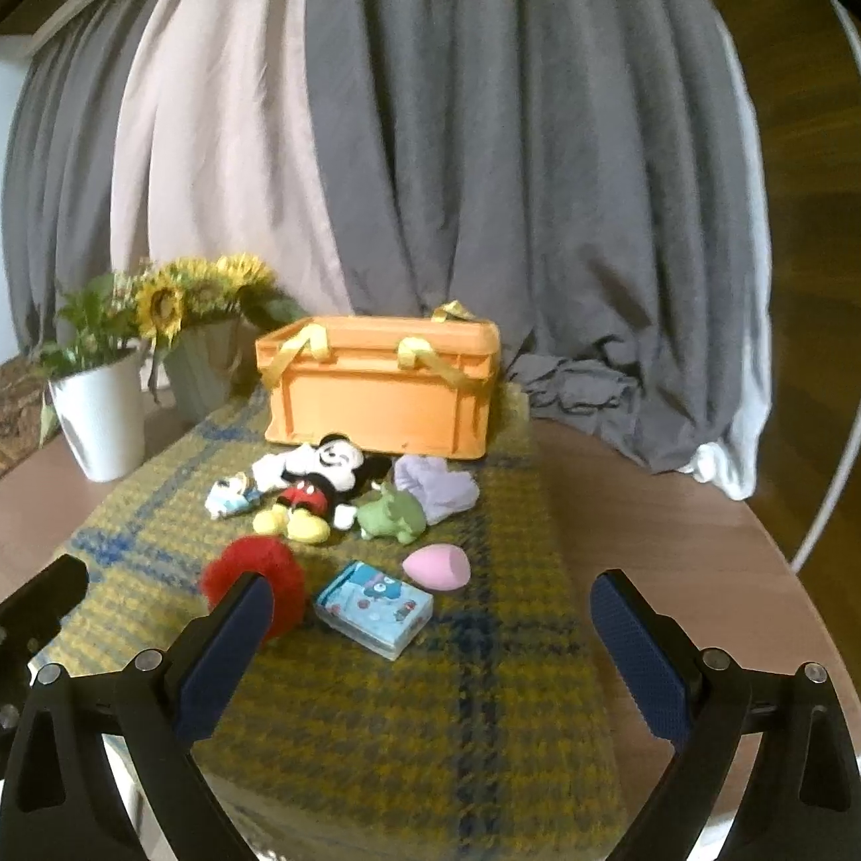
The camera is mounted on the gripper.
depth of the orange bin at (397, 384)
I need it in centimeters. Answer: approximately 46.6 cm
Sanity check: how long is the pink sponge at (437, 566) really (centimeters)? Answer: approximately 5.3 cm
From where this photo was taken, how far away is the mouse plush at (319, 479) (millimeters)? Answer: approximately 385 mm
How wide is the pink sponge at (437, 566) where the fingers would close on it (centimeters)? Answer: approximately 3.7 cm
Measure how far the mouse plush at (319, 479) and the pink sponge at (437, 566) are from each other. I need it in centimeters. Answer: approximately 15.1 cm
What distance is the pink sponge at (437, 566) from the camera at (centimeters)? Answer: approximately 30.6 cm
